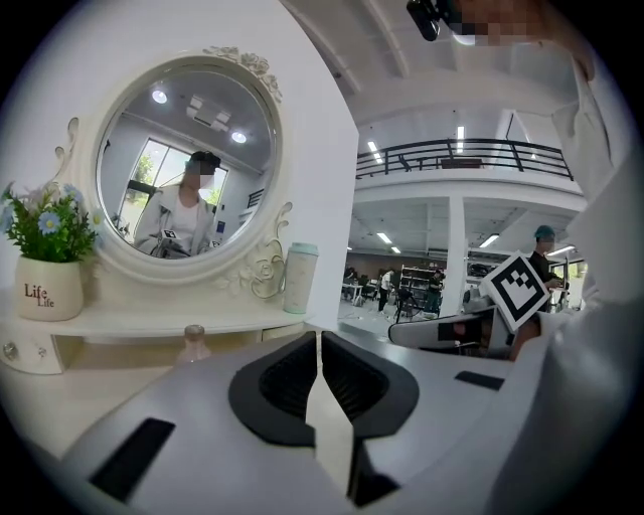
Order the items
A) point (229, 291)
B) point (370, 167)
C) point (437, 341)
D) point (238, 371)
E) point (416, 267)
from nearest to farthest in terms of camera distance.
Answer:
1. point (238, 371)
2. point (437, 341)
3. point (229, 291)
4. point (370, 167)
5. point (416, 267)

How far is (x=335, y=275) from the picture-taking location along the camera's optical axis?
0.791 m

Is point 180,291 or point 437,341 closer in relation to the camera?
point 437,341

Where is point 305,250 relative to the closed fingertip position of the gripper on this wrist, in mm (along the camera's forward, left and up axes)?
(274, 44, 69)

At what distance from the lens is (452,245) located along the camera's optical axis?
5.820ft

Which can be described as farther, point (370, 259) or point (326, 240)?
point (370, 259)

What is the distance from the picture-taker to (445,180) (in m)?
1.871

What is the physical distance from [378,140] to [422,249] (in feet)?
11.350

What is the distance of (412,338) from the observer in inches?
5.60

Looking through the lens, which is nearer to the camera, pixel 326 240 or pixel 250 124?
pixel 250 124

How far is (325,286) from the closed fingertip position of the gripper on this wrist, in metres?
0.609

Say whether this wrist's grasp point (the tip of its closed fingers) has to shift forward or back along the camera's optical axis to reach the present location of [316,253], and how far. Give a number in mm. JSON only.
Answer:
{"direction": "forward", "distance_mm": 290}

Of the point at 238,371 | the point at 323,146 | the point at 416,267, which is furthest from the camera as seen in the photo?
the point at 416,267

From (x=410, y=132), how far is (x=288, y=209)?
4699 millimetres

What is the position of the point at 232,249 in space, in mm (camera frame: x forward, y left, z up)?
(332, 205, 17)

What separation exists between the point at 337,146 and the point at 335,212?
37.5 centimetres

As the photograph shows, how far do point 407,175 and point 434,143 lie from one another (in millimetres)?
1094

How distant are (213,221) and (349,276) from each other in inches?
186.58

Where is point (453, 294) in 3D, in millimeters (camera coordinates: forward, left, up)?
(1689, -1861, -518)

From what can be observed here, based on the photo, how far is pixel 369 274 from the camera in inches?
185.23

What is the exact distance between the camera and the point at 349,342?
0.280 ft

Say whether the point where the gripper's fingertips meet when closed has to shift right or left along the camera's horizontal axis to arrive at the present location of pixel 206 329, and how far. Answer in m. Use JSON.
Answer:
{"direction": "left", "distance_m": 0.194}

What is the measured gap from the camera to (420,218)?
3094 mm

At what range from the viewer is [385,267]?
14.889ft

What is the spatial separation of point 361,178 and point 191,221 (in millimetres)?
3223

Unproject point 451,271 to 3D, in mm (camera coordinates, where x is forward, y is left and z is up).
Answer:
(1745, -1850, -197)

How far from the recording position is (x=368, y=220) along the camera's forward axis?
397.2 cm
